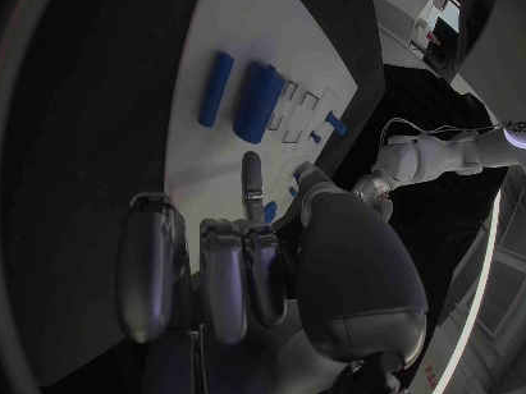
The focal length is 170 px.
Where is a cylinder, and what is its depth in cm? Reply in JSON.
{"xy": [255, 104], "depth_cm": 14.1}
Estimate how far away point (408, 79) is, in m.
1.005
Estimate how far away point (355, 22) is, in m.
0.195
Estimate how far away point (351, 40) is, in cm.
21.9
